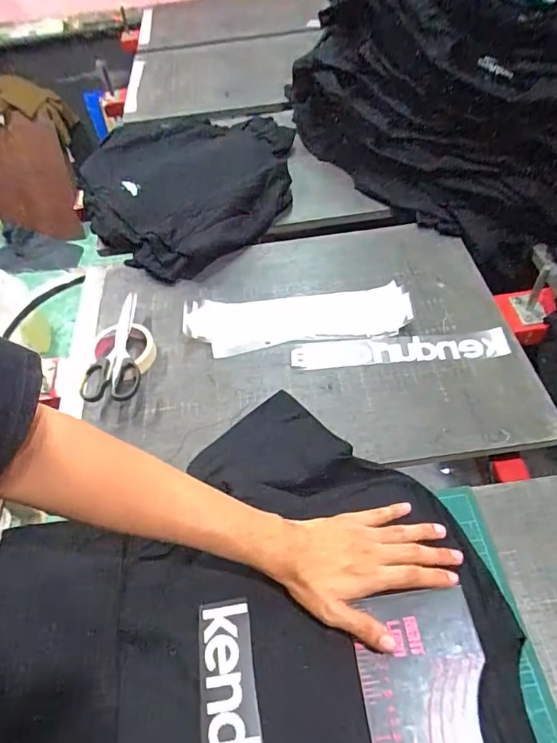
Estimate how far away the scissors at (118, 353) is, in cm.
69.0
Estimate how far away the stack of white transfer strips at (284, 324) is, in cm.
71.3
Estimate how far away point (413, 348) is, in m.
0.674
